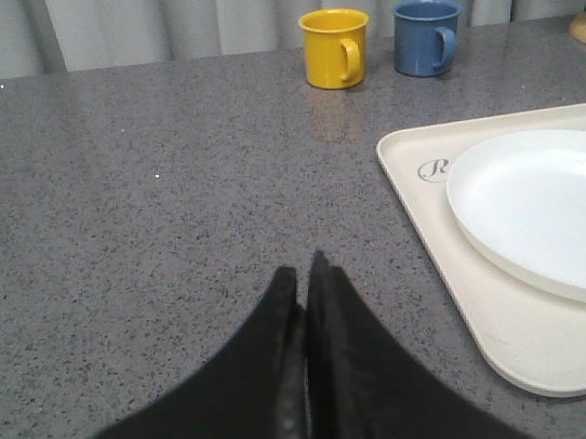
Determine whether the spot at pixel (302, 92) is located at a distance greater than 0.35 m from the camera.
[1] No [2] Yes
[2]
camera to the spot at pixel (505, 218) distance pls
[1] 0.372 m [2] 0.262 m
[1]
Given 0.2 m, is the spot at pixel (24, 280) nearer the camera than that?
[1] No [2] Yes
[1]
How far back from the lens is the spot at pixel (189, 92)?
[1] 1.263 m [2] 0.599 m
[2]
Less than 0.2 m from the camera: is that where the spot at pixel (395, 213) is?
[1] Yes [2] No
[2]
Say how far the spot at pixel (302, 92) is from the spot at pixel (505, 218).
[1] 0.102 m [2] 0.285 m [3] 0.170 m [4] 0.477 m
[2]
Give me the depth of the spot at pixel (116, 310).
[1] 0.162 m [2] 0.337 m
[2]
